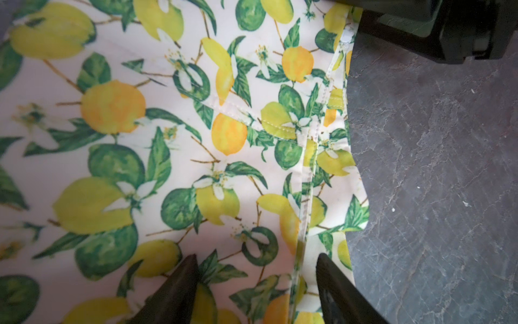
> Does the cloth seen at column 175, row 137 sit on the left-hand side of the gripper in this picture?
Yes
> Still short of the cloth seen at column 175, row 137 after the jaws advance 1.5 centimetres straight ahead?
Yes
